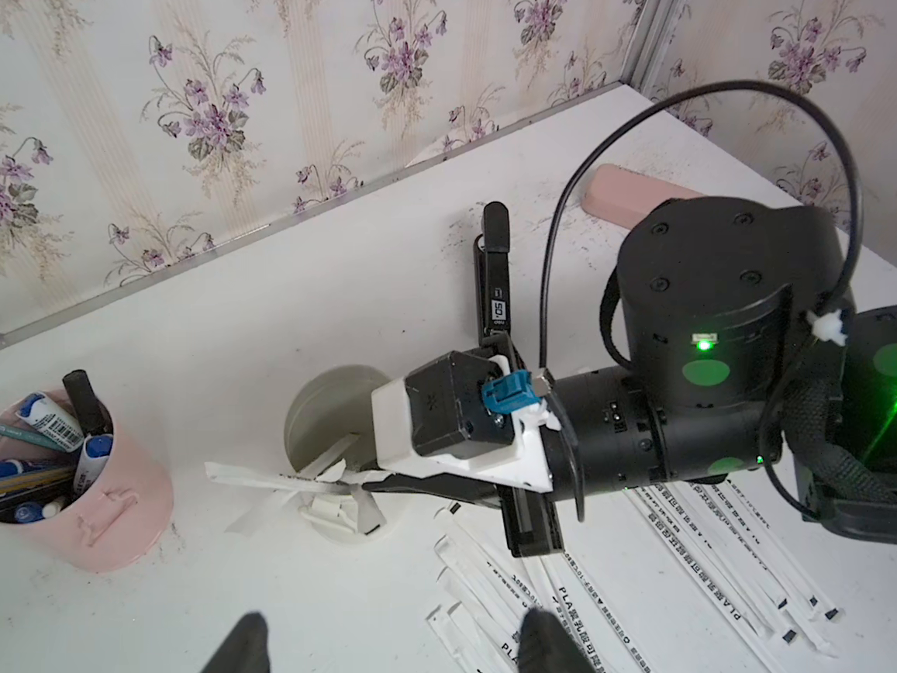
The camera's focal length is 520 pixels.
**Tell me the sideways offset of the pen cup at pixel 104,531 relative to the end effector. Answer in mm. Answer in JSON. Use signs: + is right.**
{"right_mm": -211}

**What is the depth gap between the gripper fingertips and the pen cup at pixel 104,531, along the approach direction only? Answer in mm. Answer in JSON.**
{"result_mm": 207}

